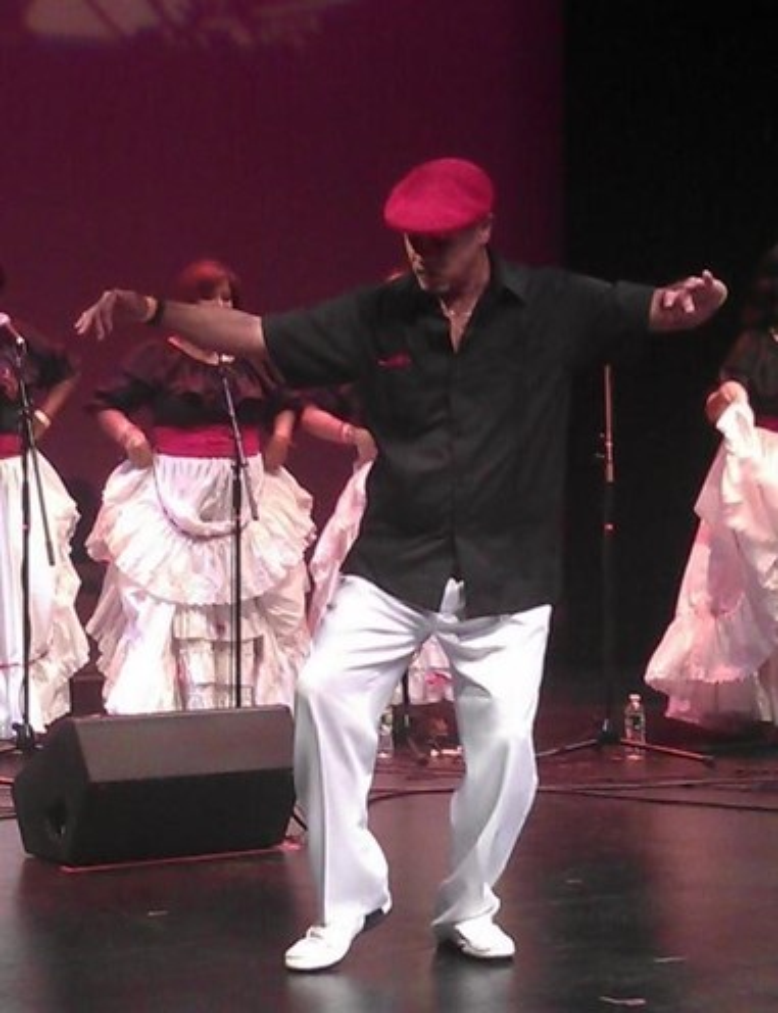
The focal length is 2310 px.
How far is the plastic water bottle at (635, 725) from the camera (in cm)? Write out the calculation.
Endpoints: (635, 692), (635, 758)
Real span ≈ 23.6 cm
Apparent span = 758 - 692 = 66 px
Distance from the camera = focal length * real span / apparent span = 2310 * 23.6 / 66 = 826.0 cm
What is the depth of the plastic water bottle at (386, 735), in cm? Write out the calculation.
Endpoints: (387, 705), (387, 758)
Real span ≈ 19.0 cm
Apparent span = 758 - 705 = 53 px
Distance from the camera = focal length * real span / apparent span = 2310 * 19.0 / 53 = 828.1 cm
